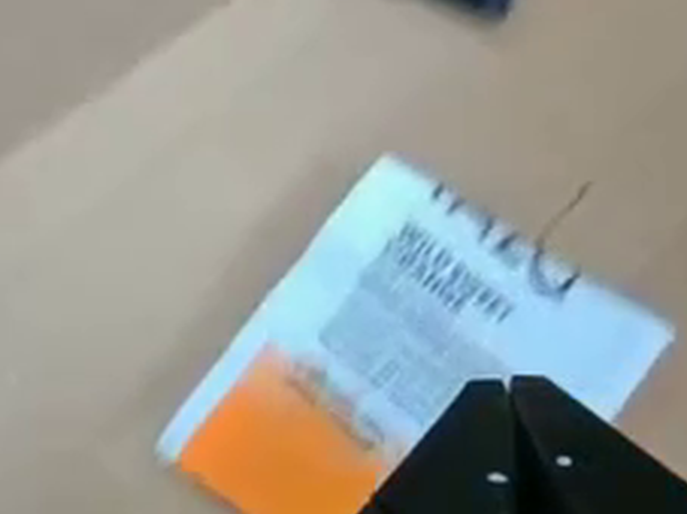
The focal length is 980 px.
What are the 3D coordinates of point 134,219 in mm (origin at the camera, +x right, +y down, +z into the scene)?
(-36, -7, 171)

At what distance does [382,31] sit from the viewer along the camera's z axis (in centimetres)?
19.1

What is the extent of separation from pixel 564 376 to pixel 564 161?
43 mm

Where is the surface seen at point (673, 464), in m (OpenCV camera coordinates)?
(0.065, 0.041, 0.190)

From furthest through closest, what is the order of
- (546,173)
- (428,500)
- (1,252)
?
(546,173) > (1,252) > (428,500)

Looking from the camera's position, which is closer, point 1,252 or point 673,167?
point 1,252

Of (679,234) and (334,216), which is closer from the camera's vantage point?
(334,216)

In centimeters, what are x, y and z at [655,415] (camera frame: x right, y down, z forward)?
(6.2, 3.1, 19.0)

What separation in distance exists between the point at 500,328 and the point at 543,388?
7.8cm

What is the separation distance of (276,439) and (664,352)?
0.080m

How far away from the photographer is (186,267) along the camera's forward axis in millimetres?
172

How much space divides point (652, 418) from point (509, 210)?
50 mm

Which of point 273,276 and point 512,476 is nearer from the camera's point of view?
point 512,476

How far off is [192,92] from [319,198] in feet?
0.098

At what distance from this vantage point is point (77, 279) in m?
0.166

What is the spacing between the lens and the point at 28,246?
0.165 m

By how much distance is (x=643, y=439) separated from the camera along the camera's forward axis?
189 millimetres

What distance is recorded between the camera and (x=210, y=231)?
174 millimetres

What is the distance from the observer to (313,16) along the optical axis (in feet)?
0.614

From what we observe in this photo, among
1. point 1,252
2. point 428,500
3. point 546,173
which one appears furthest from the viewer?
point 546,173

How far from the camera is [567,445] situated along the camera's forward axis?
0.084 m

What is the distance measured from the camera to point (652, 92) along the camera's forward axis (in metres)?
0.205

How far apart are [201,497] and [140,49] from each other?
0.260 ft
